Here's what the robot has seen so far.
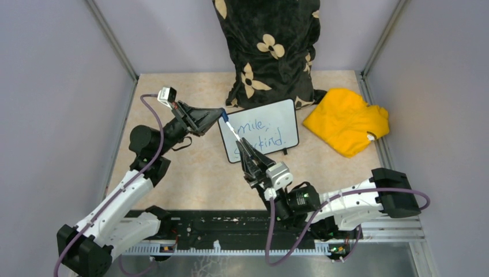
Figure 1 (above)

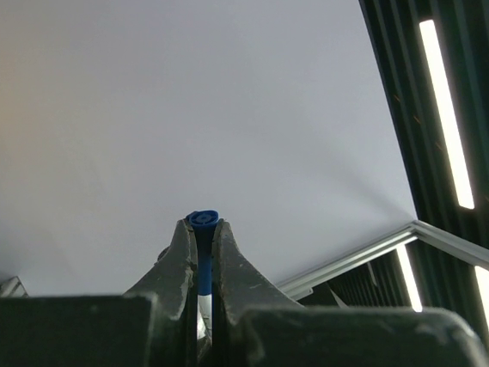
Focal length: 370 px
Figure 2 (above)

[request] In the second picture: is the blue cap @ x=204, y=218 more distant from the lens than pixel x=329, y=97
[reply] No.
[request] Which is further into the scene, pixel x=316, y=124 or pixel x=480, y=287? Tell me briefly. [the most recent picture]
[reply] Pixel x=480, y=287 is further away.
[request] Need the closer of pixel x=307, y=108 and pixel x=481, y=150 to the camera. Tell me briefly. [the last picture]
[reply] I'd say pixel x=307, y=108.
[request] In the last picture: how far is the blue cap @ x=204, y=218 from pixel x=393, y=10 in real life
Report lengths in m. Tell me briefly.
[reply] ~2.926 m
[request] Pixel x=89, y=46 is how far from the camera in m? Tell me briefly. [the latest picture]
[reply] The camera is 0.707 m from pixel x=89, y=46.
